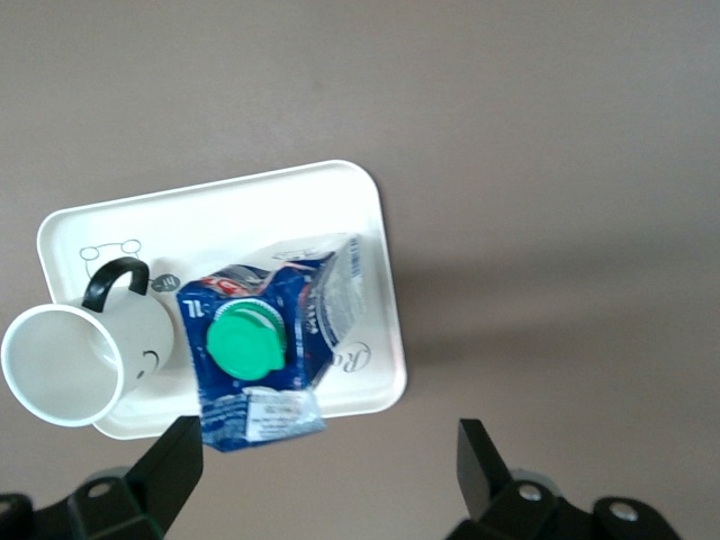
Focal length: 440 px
> Which direction word would guide someone correctly about where the milk at (263, 343) is relative to the cup at (78, 359), left or right?
Right
> For a person standing where the camera is and facing the same way, which hand, left or right, is farther from the cup at (78, 359)?
Right
